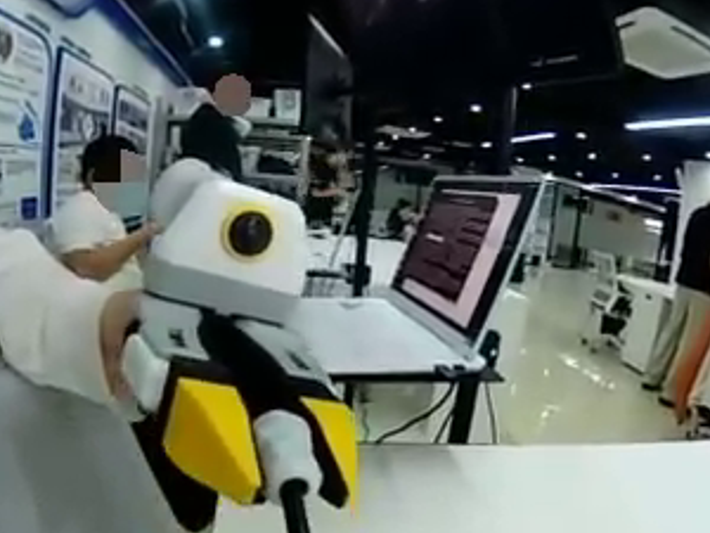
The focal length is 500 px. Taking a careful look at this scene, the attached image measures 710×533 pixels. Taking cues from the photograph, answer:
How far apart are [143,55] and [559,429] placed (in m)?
3.841

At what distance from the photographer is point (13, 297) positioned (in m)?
0.261

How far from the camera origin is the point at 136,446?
14.12 inches

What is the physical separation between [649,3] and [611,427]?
2.461 m

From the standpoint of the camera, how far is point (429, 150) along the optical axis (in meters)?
4.530

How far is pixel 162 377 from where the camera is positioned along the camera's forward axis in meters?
0.172

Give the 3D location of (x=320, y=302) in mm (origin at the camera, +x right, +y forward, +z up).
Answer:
(-59, 857, -61)

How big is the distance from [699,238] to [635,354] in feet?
3.862

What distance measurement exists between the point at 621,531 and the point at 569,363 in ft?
11.246

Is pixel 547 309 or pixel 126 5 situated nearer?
pixel 126 5

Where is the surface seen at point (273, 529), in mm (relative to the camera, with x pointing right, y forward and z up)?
(-82, 454, -267)

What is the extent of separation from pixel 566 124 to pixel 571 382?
309.8 cm

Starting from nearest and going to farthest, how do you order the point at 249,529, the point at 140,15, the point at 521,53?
the point at 249,529 → the point at 521,53 → the point at 140,15

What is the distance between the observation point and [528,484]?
589 millimetres

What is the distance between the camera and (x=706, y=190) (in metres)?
4.798

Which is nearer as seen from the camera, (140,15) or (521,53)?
(521,53)

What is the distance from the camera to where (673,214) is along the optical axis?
16.058 ft

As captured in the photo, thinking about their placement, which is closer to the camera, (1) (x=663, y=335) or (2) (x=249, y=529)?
(2) (x=249, y=529)

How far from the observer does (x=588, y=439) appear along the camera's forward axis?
7.593 ft

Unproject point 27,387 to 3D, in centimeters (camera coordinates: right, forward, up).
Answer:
(-21.0, 26.3, -6.9)

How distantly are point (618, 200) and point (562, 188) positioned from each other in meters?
0.663

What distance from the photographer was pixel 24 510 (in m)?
0.224

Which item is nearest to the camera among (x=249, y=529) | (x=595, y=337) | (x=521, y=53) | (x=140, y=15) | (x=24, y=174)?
(x=249, y=529)
